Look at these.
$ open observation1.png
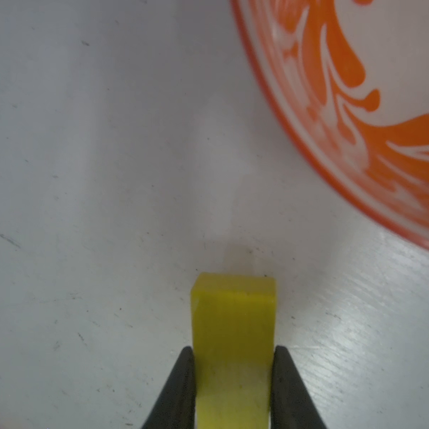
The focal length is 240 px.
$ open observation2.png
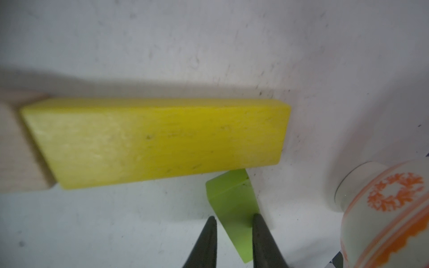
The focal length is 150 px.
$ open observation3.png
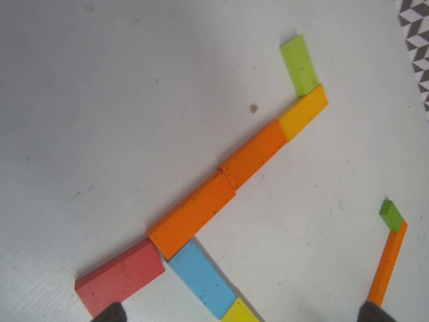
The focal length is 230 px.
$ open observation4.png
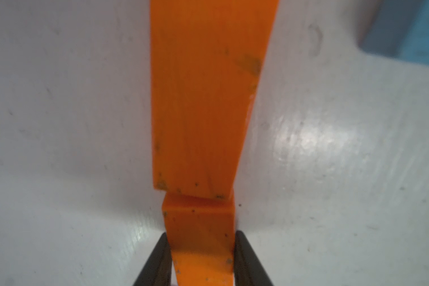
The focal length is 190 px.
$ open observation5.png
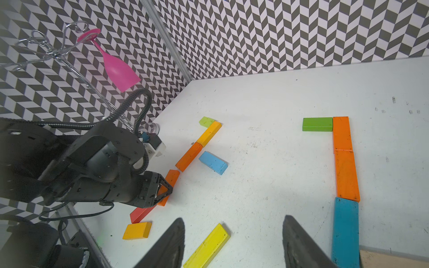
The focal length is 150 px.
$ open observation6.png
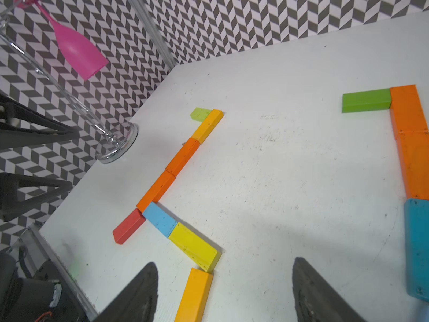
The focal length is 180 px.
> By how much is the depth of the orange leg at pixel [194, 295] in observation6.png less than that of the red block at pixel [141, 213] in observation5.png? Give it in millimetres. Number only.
137
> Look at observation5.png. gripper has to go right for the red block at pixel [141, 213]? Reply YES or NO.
NO
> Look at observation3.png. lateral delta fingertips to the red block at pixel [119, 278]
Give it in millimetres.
91 left
